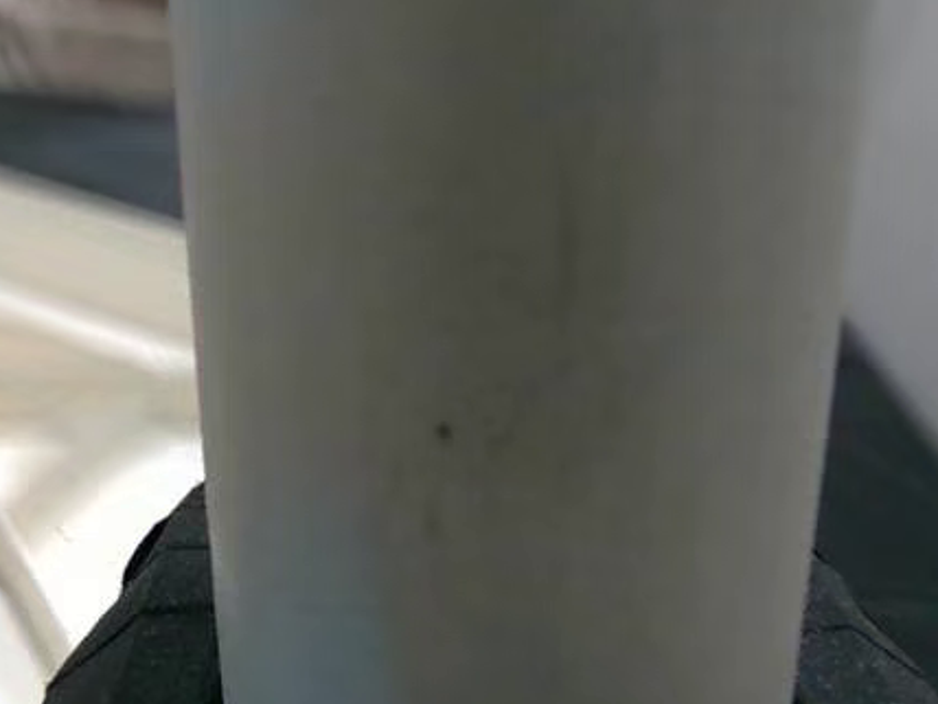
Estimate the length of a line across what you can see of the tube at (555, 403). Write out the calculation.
Real size ≈ 4.2 cm
Edges: (202, 403), (829, 403)
Apparent size = 829 - 202 = 627 px
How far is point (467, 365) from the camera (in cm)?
5.2
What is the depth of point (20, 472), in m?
0.328
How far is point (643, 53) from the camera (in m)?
0.048
